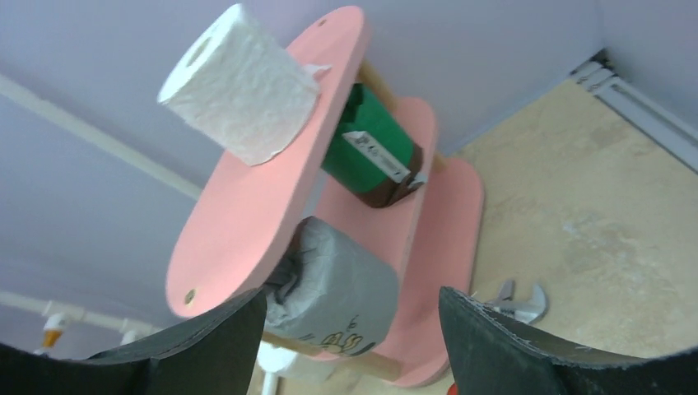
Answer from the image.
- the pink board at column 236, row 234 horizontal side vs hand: Left.
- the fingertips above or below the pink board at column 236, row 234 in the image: Below.
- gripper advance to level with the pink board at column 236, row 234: 12.6 centimetres.
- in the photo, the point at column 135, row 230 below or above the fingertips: Above.
